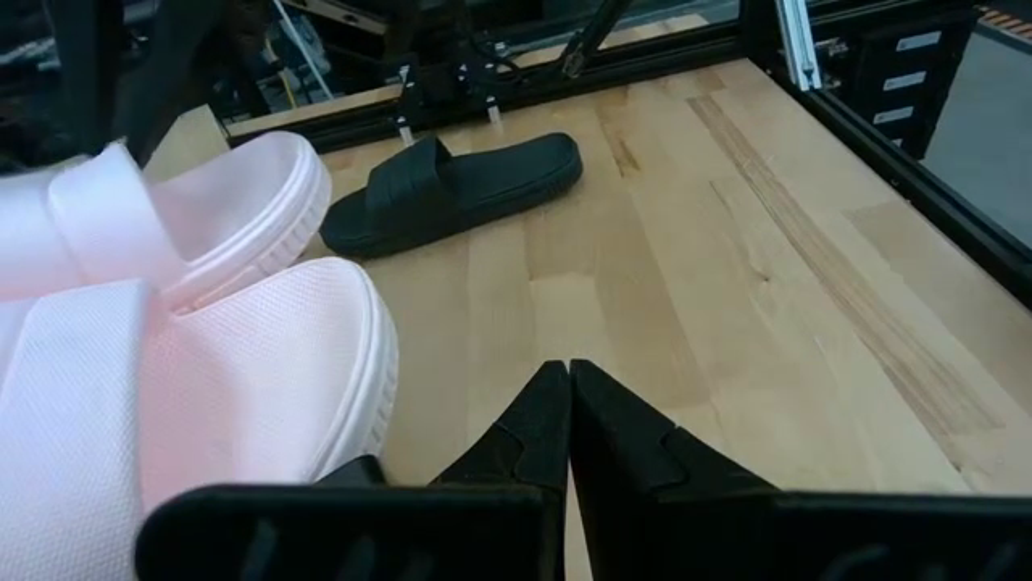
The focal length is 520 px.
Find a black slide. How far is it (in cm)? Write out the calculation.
Location: (436, 194)
Endpoints: (433, 140), (462, 230)
Apparent size = sqrt((462 - 433)^2 + (230 - 140)^2) = 95 px
Actual size ≈ 8.1 cm
Distance from the camera = focal length * actual size / apparent size = 520 * 8.1 / 95 = 44.3 cm
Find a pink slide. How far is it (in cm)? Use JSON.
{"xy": [113, 223], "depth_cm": 16.1}
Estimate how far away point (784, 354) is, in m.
0.305
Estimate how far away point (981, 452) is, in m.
0.244
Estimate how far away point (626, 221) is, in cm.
42.5
